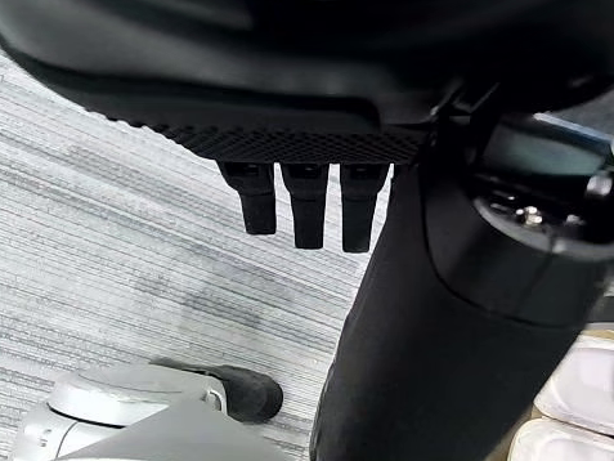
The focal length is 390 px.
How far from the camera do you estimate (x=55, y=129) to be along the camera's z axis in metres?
0.555

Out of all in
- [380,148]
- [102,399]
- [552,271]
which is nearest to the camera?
[552,271]

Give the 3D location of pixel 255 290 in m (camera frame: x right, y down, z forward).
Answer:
(-0.073, 0.086, 0.572)

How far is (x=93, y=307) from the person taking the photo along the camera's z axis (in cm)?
55.5

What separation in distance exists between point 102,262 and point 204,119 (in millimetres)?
561

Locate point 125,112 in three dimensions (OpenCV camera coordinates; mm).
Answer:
(-28, -18, 64)

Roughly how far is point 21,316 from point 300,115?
62.0 cm

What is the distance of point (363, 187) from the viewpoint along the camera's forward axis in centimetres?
13.8

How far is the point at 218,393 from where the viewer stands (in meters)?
0.395

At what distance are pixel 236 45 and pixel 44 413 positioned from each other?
0.299 meters

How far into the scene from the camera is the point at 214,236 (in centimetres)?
57.3

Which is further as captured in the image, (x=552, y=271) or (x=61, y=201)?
(x=61, y=201)

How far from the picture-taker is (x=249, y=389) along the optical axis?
54.0 cm

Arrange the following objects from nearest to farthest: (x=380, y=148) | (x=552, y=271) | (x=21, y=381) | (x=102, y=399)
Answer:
(x=552, y=271), (x=380, y=148), (x=102, y=399), (x=21, y=381)

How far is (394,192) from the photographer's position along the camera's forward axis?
59 millimetres

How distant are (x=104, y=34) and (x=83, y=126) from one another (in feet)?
1.946

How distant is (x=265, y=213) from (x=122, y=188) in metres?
0.460

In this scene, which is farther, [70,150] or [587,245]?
[70,150]

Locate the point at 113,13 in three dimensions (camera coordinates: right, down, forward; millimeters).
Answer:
(-22, -25, 48)

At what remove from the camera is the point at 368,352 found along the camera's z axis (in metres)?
0.063

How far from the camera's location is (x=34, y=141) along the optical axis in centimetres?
55.0

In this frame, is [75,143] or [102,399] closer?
[102,399]

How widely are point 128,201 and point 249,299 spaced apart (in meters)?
0.212
